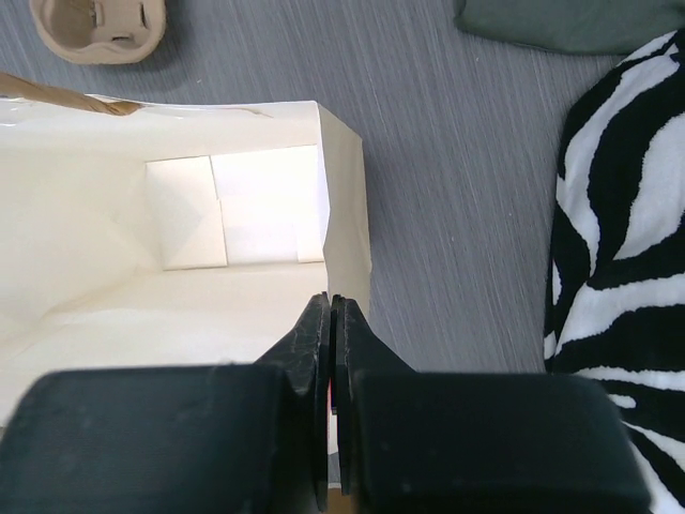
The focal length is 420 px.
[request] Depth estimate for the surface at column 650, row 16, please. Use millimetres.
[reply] 377
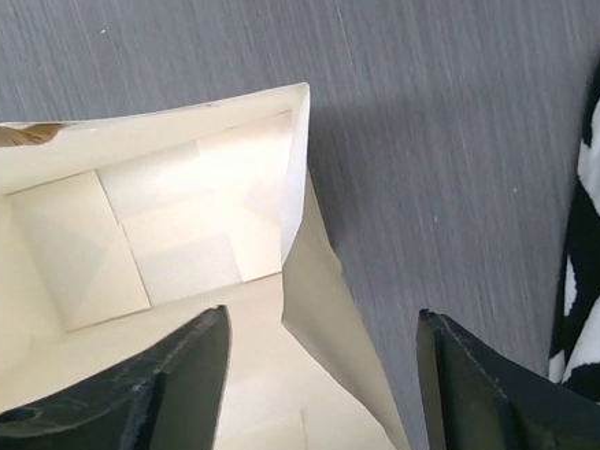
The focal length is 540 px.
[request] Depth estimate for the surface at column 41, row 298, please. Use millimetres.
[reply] 397
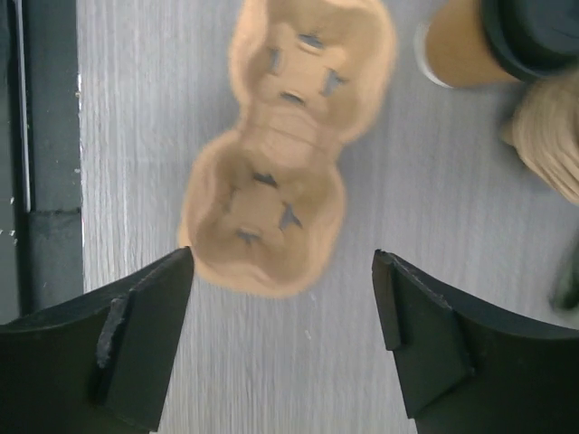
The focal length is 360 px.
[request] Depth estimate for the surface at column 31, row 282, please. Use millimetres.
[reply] 255
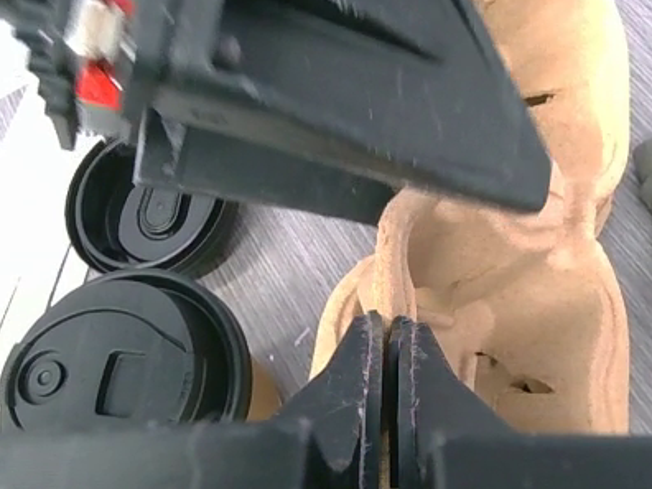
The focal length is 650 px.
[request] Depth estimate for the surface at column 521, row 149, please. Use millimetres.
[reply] 128
